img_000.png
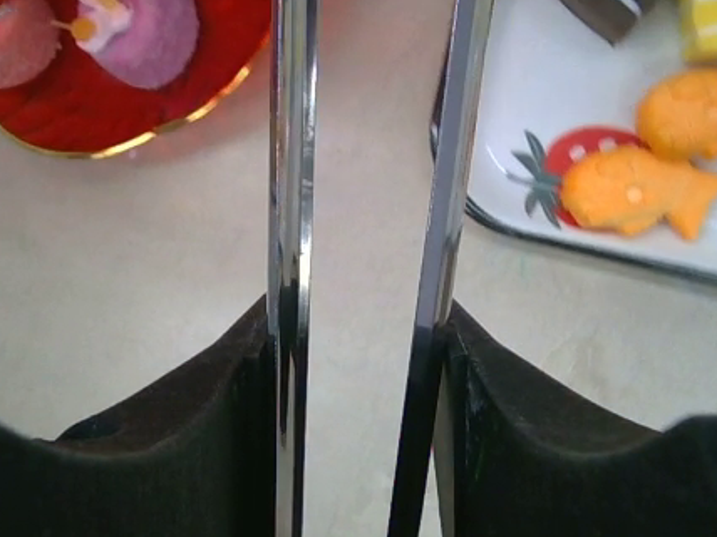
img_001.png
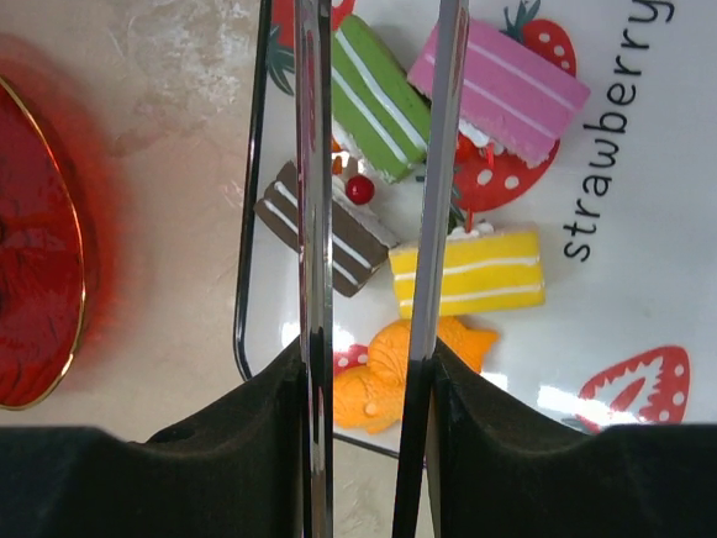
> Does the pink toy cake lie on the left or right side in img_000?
left
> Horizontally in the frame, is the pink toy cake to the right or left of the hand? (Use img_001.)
right
